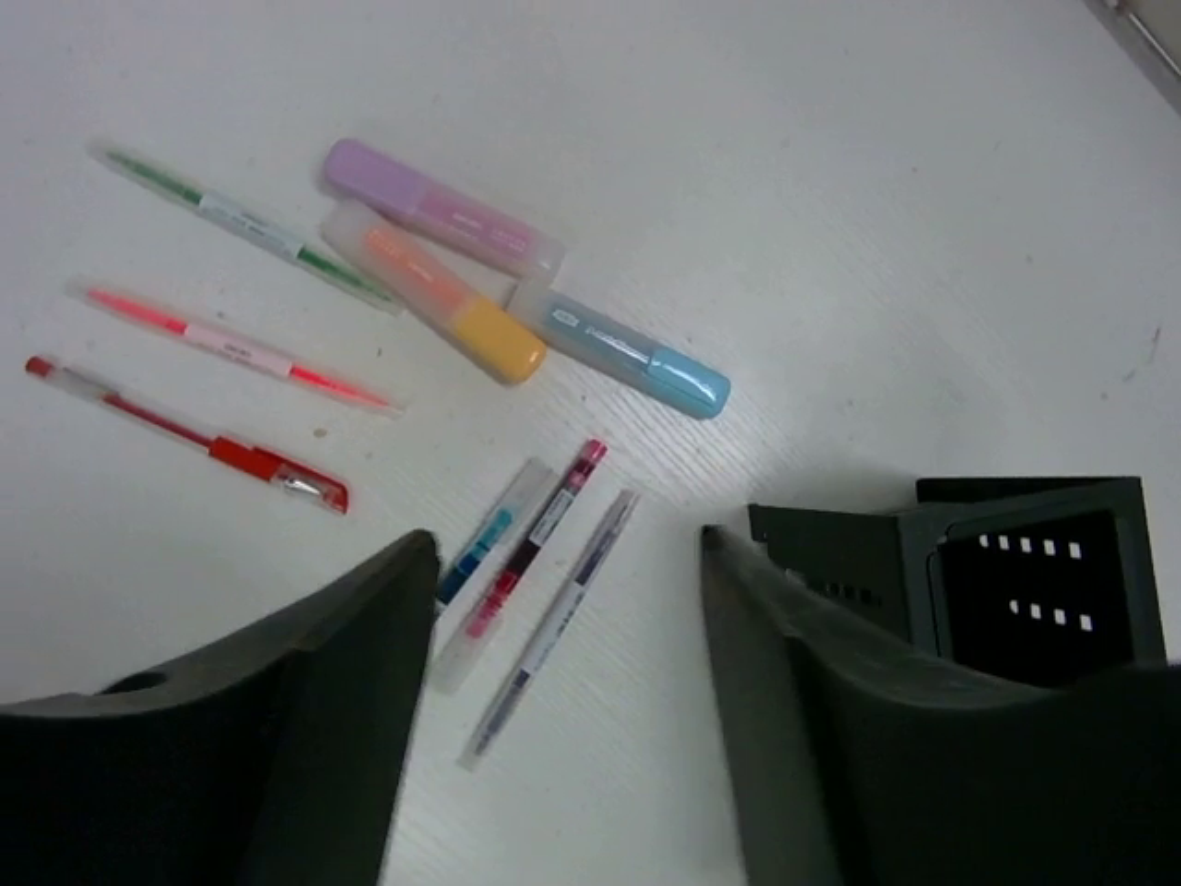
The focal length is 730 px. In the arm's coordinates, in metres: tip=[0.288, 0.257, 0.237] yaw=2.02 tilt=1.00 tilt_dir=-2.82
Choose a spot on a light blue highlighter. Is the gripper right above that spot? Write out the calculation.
Light blue highlighter: at (635, 357)
Spot straight below the gripper: (500, 535)
Error right in the image ≈ 0.064 m
Error up in the image ≈ 0.086 m
Image right, in the arm's axes = (cos(yaw), sin(yaw)) = (cos(2.02), sin(2.02)) = (-0.434, 0.901)
Image up, in the arm's axes = (-sin(yaw), cos(yaw)) = (-0.901, -0.434)
Move = error right × image right + error up × image up = 0.064 × (-0.434, 0.901) + 0.086 × (-0.901, -0.434) = (-0.105, 0.020) m
Goal = tip + move = (0.288, 0.257) + (-0.105, 0.020) = (0.183, 0.277) m
Distance to move = √((-0.105)² + 0.020²) = 0.107 m
Lined up (within 0.02 m)? 0.107 ≥ 0.02, so no
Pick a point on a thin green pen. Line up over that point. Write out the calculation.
Thin green pen: at (238, 224)
Spot straight below the gripper: (500, 535)
Error right in the image ≈ -0.120 m
Error up in the image ≈ 0.141 m
Image right, in the arm's axes = (cos(yaw), sin(yaw)) = (cos(2.02), sin(2.02)) = (-0.434, 0.901)
Image up, in the arm's axes = (-sin(yaw), cos(yaw)) = (-0.901, -0.434)
Move = error right × image right + error up × image up = -0.120 × (-0.434, 0.901) + 0.141 × (-0.901, -0.434) = (-0.075, -0.169) m
Goal = tip + move = (0.288, 0.257) + (-0.075, -0.169) = (0.213, 0.088) m
Distance to move = √((-0.075)² + (-0.169)²) = 0.185 m
Lined up before the move (within 0.02 m)? 0.185 ≥ 0.02, so no
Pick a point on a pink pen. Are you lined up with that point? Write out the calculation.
Pink pen: at (231, 344)
Spot straight below the gripper: (500, 535)
Error right in the image ≈ -0.121 m
Error up in the image ≈ 0.086 m
Image right, in the arm's axes = (cos(yaw), sin(yaw)) = (cos(2.02), sin(2.02)) = (-0.434, 0.901)
Image up, in the arm's axes = (-sin(yaw), cos(yaw)) = (-0.901, -0.434)
Move = error right × image right + error up × image up = -0.121 × (-0.434, 0.901) + 0.086 × (-0.901, -0.434) = (-0.025, -0.146) m
Goal = tip + move = (0.288, 0.257) + (-0.025, -0.146) = (0.263, 0.111) m
Distance to move = √((-0.025)² + (-0.146)²) = 0.148 m
Lined up (within 0.02 m)? 0.148 ≥ 0.02, so no
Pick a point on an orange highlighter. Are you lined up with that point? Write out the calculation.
Orange highlighter: at (443, 296)
Spot straight below the gripper: (500, 535)
Error right in the image ≈ -0.028 m
Error up in the image ≈ 0.110 m
Image right, in the arm's axes = (cos(yaw), sin(yaw)) = (cos(2.02), sin(2.02)) = (-0.434, 0.901)
Image up, in the arm's axes = (-sin(yaw), cos(yaw)) = (-0.901, -0.434)
Move = error right × image right + error up × image up = -0.028 × (-0.434, 0.901) + 0.110 × (-0.901, -0.434) = (-0.087, -0.073) m
Goal = tip + move = (0.288, 0.257) + (-0.087, -0.073) = (0.201, 0.184) m
Distance to move = √((-0.087)² + (-0.073)²) = 0.114 m
Lined up (within 0.02 m)? 0.114 ≥ 0.02, so no
